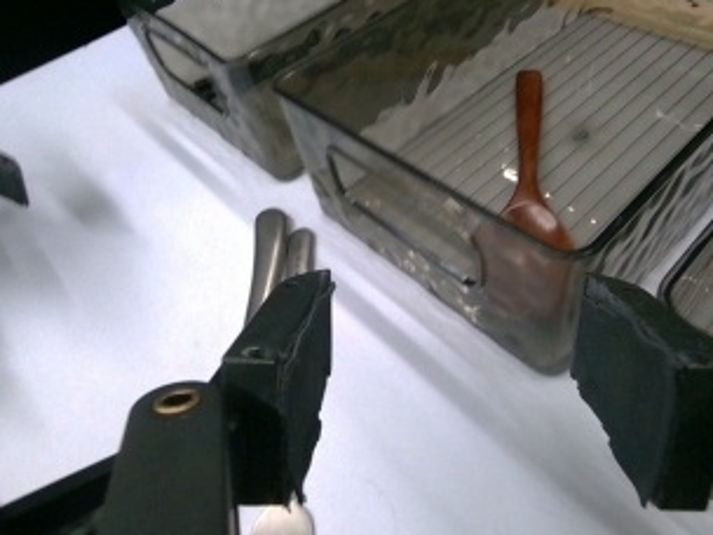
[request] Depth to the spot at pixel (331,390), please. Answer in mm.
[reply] Seen from the camera, the spot at pixel (331,390) lies at a depth of 210 mm.
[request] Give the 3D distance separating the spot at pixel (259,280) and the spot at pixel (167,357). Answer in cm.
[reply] Taking depth into account, the spot at pixel (259,280) and the spot at pixel (167,357) are 5.3 cm apart.
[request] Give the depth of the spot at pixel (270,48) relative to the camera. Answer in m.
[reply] The depth of the spot at pixel (270,48) is 0.246 m.
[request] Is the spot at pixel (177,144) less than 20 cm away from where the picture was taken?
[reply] no
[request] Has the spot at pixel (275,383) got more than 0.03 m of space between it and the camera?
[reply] yes
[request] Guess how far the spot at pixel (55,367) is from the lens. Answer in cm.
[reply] The camera is separated from the spot at pixel (55,367) by 25.0 cm.
